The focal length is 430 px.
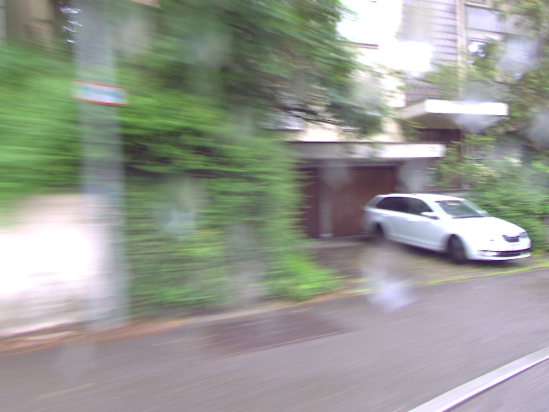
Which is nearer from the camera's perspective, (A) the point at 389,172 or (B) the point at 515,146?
(A) the point at 389,172

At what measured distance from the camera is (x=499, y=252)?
29.3 feet

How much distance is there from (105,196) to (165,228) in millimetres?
741

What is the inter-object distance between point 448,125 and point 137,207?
528 inches

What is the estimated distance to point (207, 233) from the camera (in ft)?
17.3

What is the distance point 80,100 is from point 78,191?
1.01 meters

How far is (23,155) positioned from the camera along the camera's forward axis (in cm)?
430

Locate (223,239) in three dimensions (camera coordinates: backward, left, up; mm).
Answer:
(-5423, 635, -399)

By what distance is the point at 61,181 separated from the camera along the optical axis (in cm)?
448

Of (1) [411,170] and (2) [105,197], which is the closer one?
(2) [105,197]

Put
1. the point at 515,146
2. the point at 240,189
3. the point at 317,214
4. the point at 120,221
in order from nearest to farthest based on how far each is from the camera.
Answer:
1. the point at 120,221
2. the point at 240,189
3. the point at 317,214
4. the point at 515,146

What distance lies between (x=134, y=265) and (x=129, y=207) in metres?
0.64

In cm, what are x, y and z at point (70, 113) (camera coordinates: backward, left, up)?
(-445, 207, 91)

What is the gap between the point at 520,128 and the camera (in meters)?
16.8

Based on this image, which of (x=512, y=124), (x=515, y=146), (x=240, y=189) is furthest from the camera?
(x=512, y=124)

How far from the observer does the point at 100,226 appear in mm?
4621

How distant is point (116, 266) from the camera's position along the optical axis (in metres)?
4.90

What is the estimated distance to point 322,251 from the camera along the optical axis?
1086 cm

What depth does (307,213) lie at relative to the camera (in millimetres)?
13804

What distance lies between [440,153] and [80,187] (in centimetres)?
1097

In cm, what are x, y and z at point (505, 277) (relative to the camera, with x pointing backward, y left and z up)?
(-799, -440, -130)

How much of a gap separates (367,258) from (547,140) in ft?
34.5
